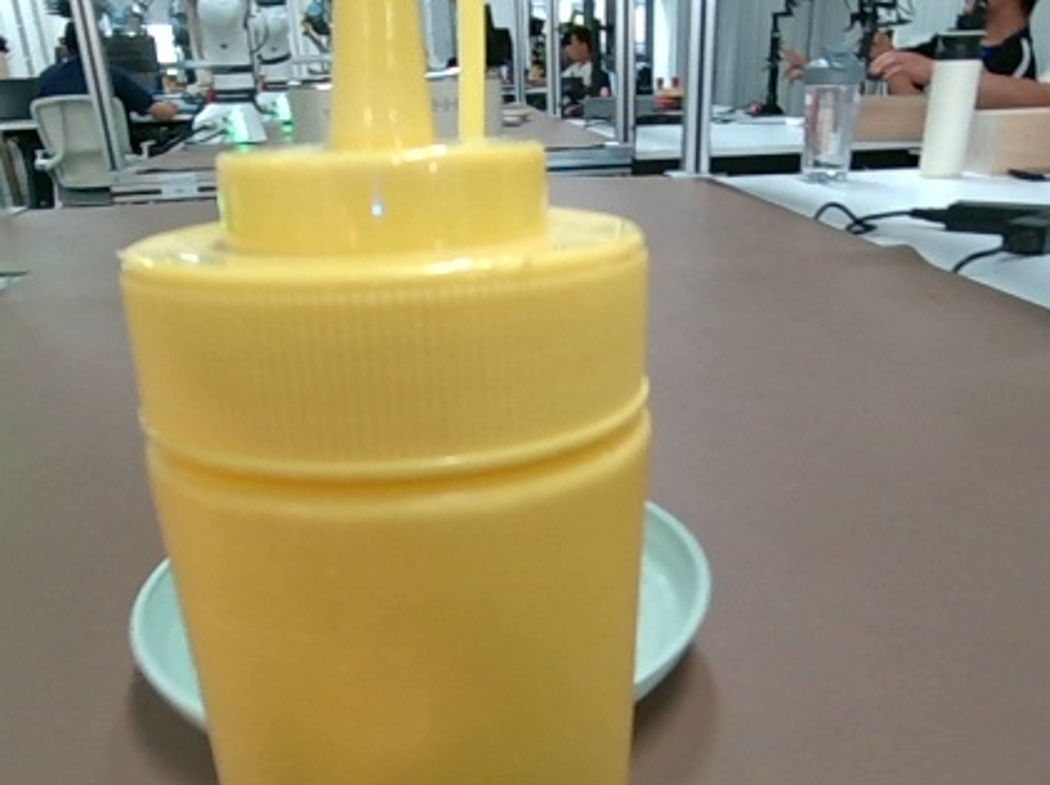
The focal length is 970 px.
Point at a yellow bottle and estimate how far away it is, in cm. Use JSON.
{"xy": [392, 360], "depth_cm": 9.4}
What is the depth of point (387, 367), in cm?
9.4
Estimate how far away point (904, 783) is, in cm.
27.4
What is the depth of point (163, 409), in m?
0.103
